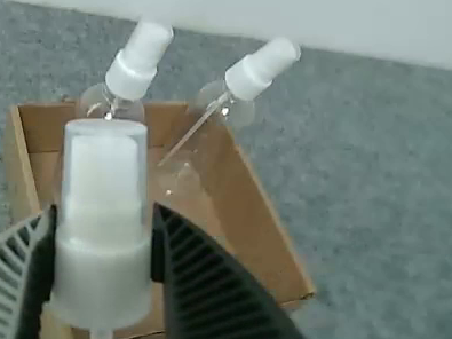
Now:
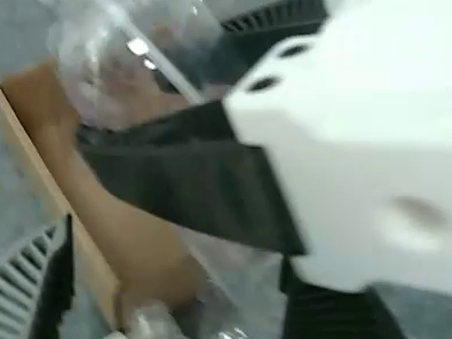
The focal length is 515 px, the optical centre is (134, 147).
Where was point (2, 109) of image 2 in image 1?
[14, 130]
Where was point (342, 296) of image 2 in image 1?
on the gripper
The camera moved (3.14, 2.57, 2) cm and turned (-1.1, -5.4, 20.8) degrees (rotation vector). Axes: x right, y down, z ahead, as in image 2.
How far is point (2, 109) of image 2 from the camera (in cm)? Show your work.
Match in image 1: (14, 130)
Lens distortion: small
With the camera's turn undone = (14, 130) rotated by (1.1, 5.4, -20.8) degrees = (63, 155)
Parallax in x = 63 - 2 = 61 px
Pixels from centre = 63 - 134 = -71 px
Depth = (focal length × move right - pixels from centre × move ahead) / parallax = (515 × 3.14 - (-71) × 2) / 61 = (1617.1 - (-142)) / 61 = 1759.1 / 61 = 28.8 cm
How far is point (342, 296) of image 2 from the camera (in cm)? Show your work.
Match in image 1: it moves with the camera, so can't triangulate
Estimated depth ≈ 9.2 cm
